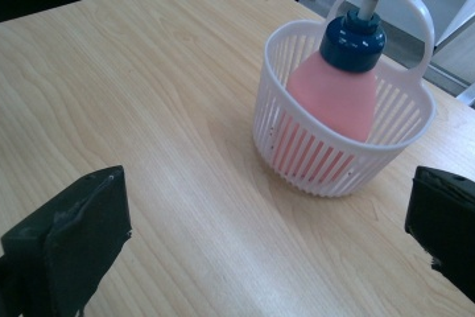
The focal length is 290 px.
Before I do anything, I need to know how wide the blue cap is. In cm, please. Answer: 3.6
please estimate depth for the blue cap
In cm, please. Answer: 17.0
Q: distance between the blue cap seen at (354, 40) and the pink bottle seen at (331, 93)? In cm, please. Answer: 3.4
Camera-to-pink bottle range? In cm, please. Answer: 18.8
